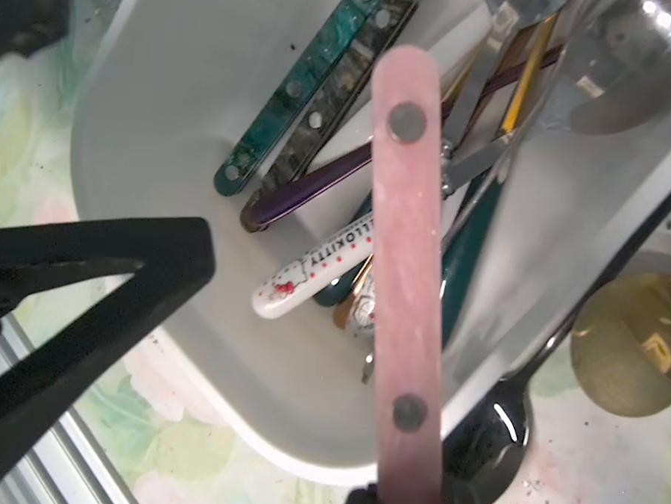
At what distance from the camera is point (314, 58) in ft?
0.66

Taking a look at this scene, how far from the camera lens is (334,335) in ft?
0.69

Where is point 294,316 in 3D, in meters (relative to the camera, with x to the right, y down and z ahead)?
(-0.015, 0.024, 0.211)

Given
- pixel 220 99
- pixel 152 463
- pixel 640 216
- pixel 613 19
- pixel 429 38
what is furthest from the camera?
pixel 152 463

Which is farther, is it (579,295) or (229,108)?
(229,108)

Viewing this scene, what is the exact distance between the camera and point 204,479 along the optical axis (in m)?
0.28

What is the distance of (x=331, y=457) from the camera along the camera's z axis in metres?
0.16

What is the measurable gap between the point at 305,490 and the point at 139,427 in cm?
10.1

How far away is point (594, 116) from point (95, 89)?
0.565ft

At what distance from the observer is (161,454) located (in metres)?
0.29

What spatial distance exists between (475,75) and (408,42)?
1.17 inches

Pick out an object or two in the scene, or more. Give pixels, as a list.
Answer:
- pink-handled spoon [408, 260]

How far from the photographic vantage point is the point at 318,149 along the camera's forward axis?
0.689 feet

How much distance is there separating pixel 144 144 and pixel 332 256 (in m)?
0.09

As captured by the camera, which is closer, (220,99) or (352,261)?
(352,261)

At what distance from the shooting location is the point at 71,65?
28.2 cm

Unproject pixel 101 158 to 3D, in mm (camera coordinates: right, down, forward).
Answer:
(-86, -33, 198)

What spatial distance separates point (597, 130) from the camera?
0.16 meters
